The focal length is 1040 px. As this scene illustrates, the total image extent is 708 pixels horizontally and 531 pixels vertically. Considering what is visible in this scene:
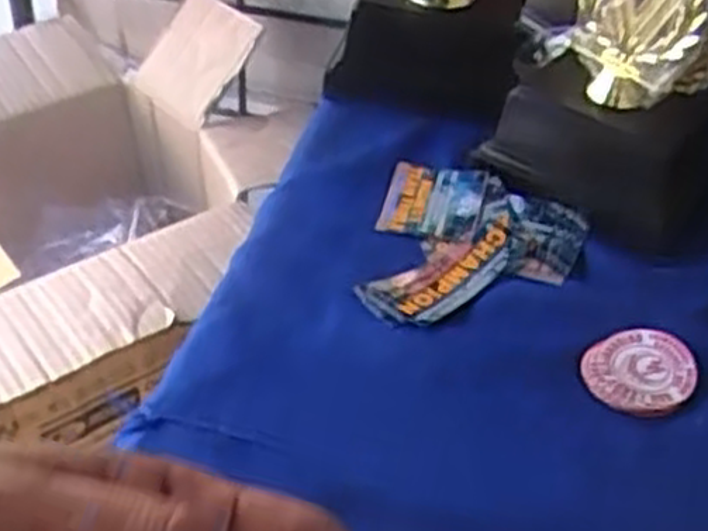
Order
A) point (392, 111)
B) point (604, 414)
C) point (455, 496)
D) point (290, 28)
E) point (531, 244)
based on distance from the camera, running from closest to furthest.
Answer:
point (455, 496), point (604, 414), point (531, 244), point (392, 111), point (290, 28)

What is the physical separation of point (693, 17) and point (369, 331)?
0.707ft

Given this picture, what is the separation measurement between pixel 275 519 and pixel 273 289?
12.21 inches

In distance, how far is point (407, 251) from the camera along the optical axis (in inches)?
21.08

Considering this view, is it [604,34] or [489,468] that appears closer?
[489,468]

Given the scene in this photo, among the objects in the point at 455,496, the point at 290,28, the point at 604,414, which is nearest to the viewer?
the point at 455,496

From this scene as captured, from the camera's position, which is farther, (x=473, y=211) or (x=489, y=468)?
(x=473, y=211)

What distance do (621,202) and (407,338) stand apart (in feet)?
0.471

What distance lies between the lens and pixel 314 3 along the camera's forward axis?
961mm

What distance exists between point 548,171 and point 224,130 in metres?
0.390

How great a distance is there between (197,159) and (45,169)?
164 millimetres

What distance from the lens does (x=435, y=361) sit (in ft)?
1.565

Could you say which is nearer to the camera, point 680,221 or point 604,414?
point 604,414

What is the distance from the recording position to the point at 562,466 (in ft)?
1.435

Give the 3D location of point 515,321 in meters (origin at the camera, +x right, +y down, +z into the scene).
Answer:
(0.078, 0.027, 0.499)

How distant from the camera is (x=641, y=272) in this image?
525mm

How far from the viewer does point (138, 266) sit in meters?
0.748

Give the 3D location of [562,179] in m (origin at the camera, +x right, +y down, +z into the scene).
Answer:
(0.112, -0.046, 0.554)

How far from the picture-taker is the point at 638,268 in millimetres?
529

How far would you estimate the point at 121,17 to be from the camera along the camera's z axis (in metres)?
1.042

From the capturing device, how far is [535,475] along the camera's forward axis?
16.99 inches

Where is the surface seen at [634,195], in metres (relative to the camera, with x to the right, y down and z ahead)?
(0.147, -0.037, 0.538)

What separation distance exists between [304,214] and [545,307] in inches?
5.48
